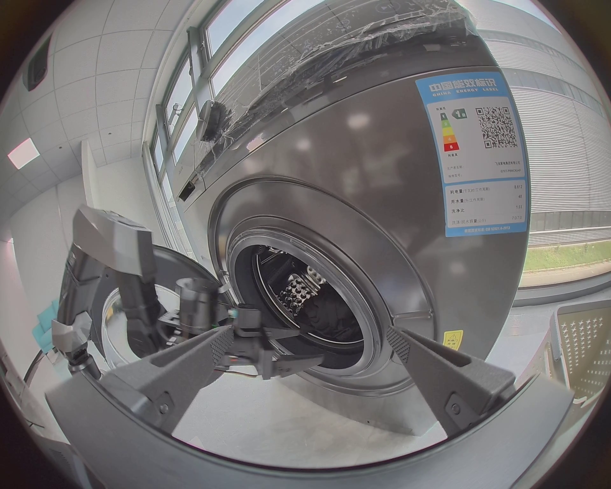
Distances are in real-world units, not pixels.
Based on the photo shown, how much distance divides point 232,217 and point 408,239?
0.240 meters

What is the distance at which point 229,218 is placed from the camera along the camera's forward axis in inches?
10.04

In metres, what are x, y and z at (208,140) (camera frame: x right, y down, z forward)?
(-0.135, -0.144, 0.187)

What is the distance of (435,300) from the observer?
118 mm

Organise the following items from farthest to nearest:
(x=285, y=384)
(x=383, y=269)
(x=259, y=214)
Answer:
(x=285, y=384)
(x=259, y=214)
(x=383, y=269)

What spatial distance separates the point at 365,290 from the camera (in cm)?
16.6

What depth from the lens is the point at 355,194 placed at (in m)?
0.125

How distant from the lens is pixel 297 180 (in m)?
0.151

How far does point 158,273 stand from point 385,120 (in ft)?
1.490

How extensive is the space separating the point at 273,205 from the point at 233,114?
119mm

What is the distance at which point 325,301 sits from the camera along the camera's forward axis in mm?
407

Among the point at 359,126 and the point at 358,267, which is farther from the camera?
the point at 358,267

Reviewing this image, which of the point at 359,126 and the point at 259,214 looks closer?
the point at 359,126

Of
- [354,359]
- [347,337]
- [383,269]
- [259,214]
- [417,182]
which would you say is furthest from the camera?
[347,337]

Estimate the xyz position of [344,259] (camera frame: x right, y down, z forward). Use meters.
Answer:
(0.039, 0.016, 0.164)

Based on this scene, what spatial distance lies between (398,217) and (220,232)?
0.964 feet

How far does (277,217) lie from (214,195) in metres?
0.138

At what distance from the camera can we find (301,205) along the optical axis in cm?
16.4

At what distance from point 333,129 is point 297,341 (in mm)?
430

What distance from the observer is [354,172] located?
118 mm

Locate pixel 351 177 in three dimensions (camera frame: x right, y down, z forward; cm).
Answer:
(3.5, -5.2, 12.1)

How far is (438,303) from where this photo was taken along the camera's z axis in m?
0.116
